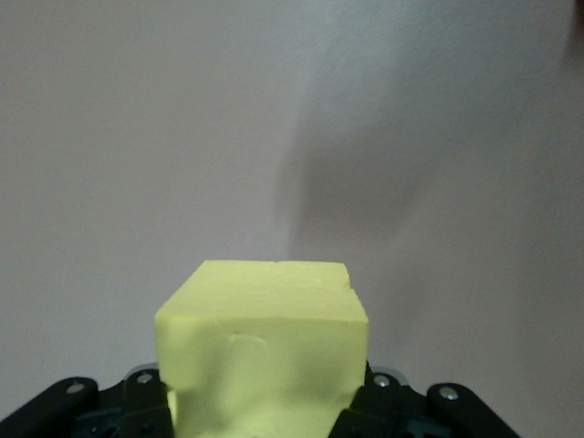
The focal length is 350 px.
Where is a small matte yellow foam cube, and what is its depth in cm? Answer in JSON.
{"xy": [262, 339], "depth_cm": 10.1}
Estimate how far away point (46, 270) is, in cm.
28.1
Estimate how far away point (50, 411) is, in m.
0.095
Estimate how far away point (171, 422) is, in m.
0.086
